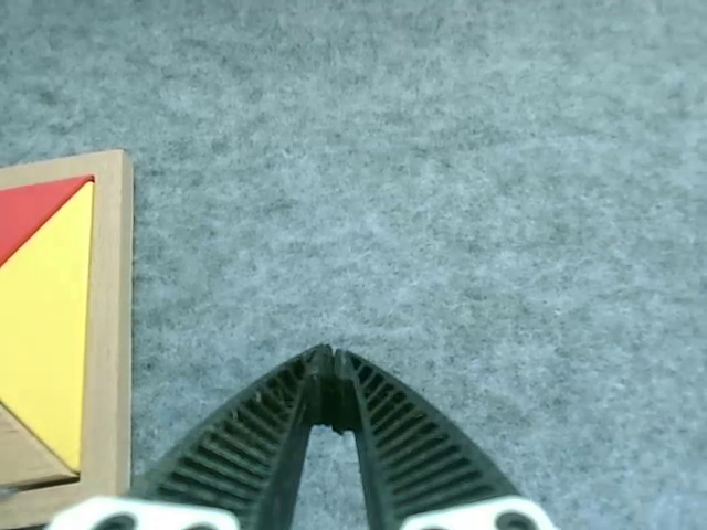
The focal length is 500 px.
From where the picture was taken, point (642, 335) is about 15.4 centimeters away.
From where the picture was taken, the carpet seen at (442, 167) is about 17.8 centimeters away.
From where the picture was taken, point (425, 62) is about 19.6 centimeters away.
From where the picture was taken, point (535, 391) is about 14.9 centimeters away.
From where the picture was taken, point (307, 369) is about 11.6 centimeters away.
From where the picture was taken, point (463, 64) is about 19.5 centimeters away.
